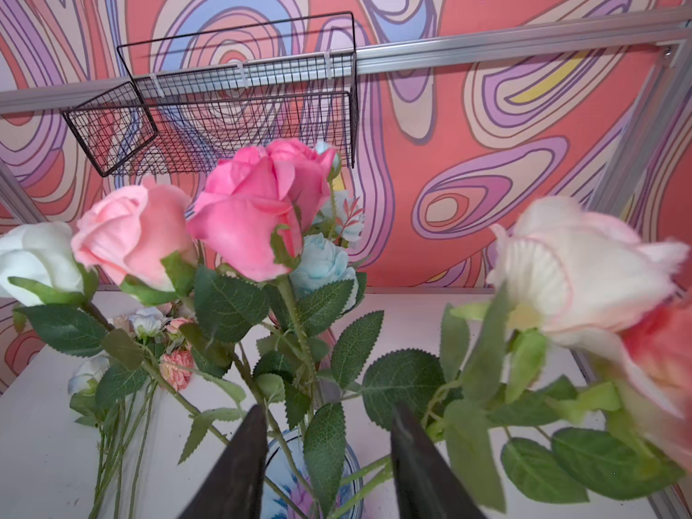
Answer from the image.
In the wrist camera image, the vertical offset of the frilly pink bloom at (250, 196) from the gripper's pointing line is 43 millimetres up.
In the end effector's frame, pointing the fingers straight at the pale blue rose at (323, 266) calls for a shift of 3 millimetres to the right and 26 millimetres down.
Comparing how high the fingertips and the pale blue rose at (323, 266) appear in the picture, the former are lower.
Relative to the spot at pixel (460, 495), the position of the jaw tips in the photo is higher.
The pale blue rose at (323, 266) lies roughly 132 millimetres from the fingertips.
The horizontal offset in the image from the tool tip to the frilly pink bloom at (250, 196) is 31 millimetres to the left.
